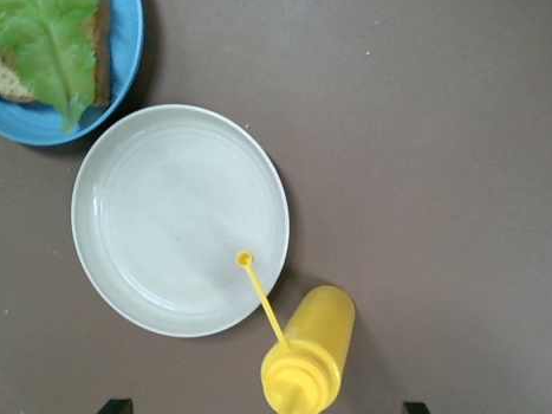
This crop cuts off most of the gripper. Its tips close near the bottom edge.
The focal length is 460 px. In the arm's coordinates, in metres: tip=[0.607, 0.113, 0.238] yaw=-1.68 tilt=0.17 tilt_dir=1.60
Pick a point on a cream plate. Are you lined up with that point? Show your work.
Cream plate: at (176, 191)
Going straight down, the gripper lands at: (331, 276)
Offset right in the image ≈ -0.137 m
Offset up in the image ≈ 0.076 m
Image right, in the arm's axes = (cos(yaw), sin(yaw)) = (cos(-1.68), sin(-1.68)) = (-0.109, -0.994)
Image up, in the arm's axes = (-sin(yaw), cos(yaw)) = (0.994, -0.109)
Move = offset right × image right + offset up × image up = -0.137 × (-0.109, -0.994) + 0.076 × (0.994, -0.109) = (0.090, 0.128) m
Target = tip + move = (0.607, 0.113) + (0.090, 0.128) = (0.697, 0.241) m
Length of the move = √(0.090² + 0.128²) = 0.156 m
Lined up (within 0.02 m)? 0.156 ≥ 0.02, so no
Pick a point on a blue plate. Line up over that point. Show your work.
Blue plate: at (30, 124)
Going straight down, the gripper lands at: (331, 276)
Offset right in the image ≈ -0.272 m
Offset up in the image ≈ 0.136 m
Image right, in the arm's axes = (cos(yaw), sin(yaw)) = (cos(-1.68), sin(-1.68)) = (-0.109, -0.994)
Image up, in the arm's axes = (-sin(yaw), cos(yaw)) = (0.994, -0.109)
Move = offset right × image right + offset up × image up = -0.272 × (-0.109, -0.994) + 0.136 × (0.994, -0.109) = (0.165, 0.256) m
Target = tip + move = (0.607, 0.113) + (0.165, 0.256) = (0.772, 0.369) m
Length of the move = √(0.165² + 0.256²) = 0.305 m
Already lined up (within 0.02 m)? 0.305 ≥ 0.02, so no
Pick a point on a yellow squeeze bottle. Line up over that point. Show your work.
Yellow squeeze bottle: at (303, 367)
Going straight down, the gripper lands at: (331, 276)
Offset right in the image ≈ -0.003 m
Offset up in the image ≈ -0.021 m
Image right, in the arm's axes = (cos(yaw), sin(yaw)) = (cos(-1.68), sin(-1.68)) = (-0.109, -0.994)
Image up, in the arm's axes = (-sin(yaw), cos(yaw)) = (0.994, -0.109)
Move = offset right × image right + offset up × image up = -0.003 × (-0.109, -0.994) + (-0.021) × (0.994, -0.109) = (-0.021, 0.005) m
Target = tip + move = (0.607, 0.113) + (-0.021, 0.005) = (0.586, 0.118) m
Length of the move = √((-0.021)² + 0.005²) = 0.022 m
Already lined up (within 0.02 m)? 0.022 ≥ 0.02, so no
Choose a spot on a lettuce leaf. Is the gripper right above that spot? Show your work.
Lettuce leaf: at (30, 10)
Going straight down, the gripper lands at: (331, 276)
Offset right in the image ≈ -0.243 m
Offset up in the image ≈ 0.224 m
Image right, in the arm's axes = (cos(yaw), sin(yaw)) = (cos(-1.68), sin(-1.68)) = (-0.109, -0.994)
Image up, in the arm's axes = (-sin(yaw), cos(yaw)) = (0.994, -0.109)
Move = offset right × image right + offset up × image up = -0.243 × (-0.109, -0.994) + 0.224 × (0.994, -0.109) = (0.249, 0.217) m
Target = tip + move = (0.607, 0.113) + (0.249, 0.217) = (0.856, 0.330) m
Length of the move = √(0.249² + 0.217²) = 0.330 m
Lined up (within 0.02 m)? 0.330 ≥ 0.02, so no
